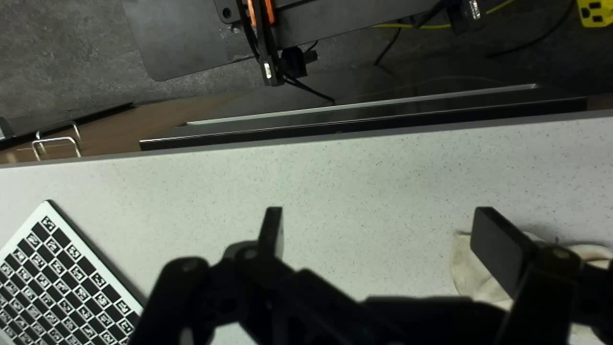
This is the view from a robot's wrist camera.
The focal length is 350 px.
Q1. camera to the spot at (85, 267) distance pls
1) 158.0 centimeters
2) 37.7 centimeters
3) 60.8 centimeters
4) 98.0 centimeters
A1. 3) 60.8 centimeters

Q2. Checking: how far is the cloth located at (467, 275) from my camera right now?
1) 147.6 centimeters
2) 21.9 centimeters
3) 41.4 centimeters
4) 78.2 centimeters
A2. 3) 41.4 centimeters

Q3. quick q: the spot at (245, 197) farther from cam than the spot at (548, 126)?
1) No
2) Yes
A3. 2) Yes

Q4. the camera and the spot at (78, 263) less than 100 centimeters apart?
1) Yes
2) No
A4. 1) Yes

